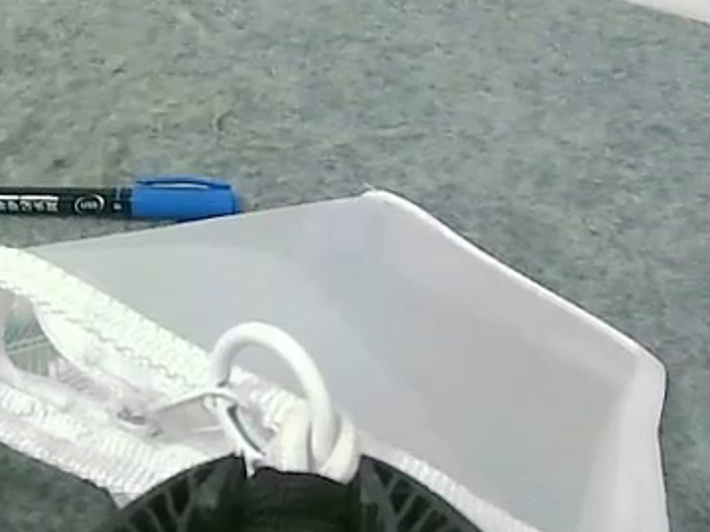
Which would the camera see as farther away: point (468, 32) or point (665, 276)?
point (468, 32)
Does point (334, 32) or point (557, 245) sit farther from the camera?
point (334, 32)
Which is at less depth: point (283, 152) or point (681, 77)?
point (283, 152)
Give an estimate of the distance between point (103, 333) and point (665, 276). Answer in cm. Digits only.
30
Are the camera and point (103, 333) separated by more than 7.2cm? Write 1 for yes and 0 for no.
1
